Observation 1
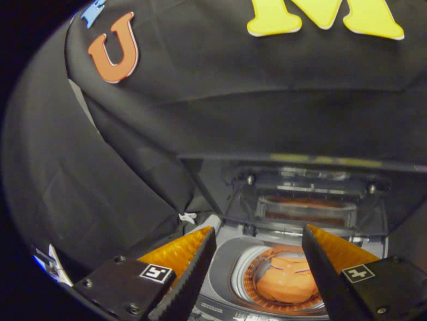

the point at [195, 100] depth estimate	52.2 cm
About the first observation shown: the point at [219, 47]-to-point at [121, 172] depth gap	59.8 cm
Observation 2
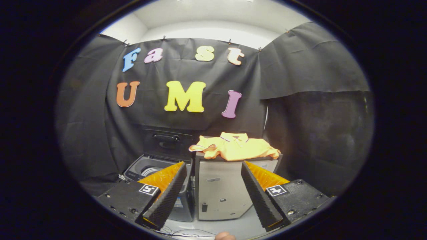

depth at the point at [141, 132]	88.6 cm
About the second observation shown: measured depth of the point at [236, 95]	97.0 cm
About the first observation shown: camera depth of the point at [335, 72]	27.8 cm
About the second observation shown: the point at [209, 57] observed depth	88.9 cm
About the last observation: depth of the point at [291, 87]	56.1 cm
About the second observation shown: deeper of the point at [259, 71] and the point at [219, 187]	The point at [259, 71]
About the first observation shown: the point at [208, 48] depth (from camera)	36.3 cm
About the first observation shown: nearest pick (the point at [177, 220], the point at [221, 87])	The point at [221, 87]
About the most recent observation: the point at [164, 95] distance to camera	88.1 cm
